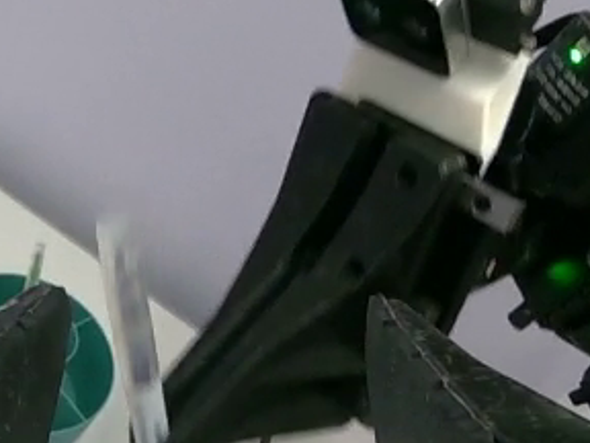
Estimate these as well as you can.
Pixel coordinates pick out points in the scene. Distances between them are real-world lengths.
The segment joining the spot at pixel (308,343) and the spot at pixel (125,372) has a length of 0.062 m.
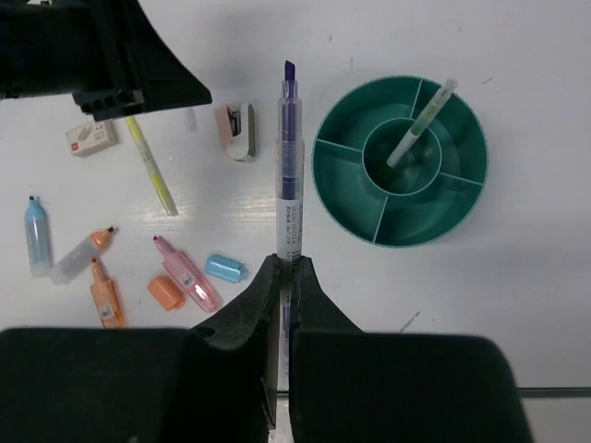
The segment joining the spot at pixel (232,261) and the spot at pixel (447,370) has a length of 0.401 m.
